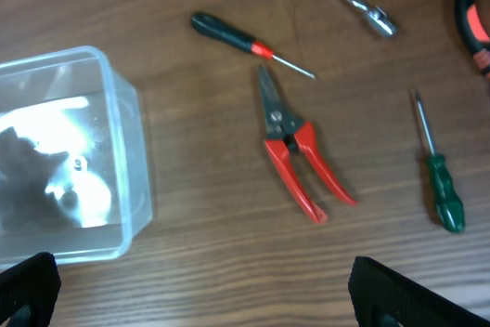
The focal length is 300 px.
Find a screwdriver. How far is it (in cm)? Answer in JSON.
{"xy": [209, 25], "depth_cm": 32.4}
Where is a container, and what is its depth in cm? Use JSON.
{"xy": [30, 184], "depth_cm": 38.4}
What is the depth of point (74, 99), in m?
0.374
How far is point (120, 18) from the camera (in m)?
0.365
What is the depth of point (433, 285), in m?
0.288
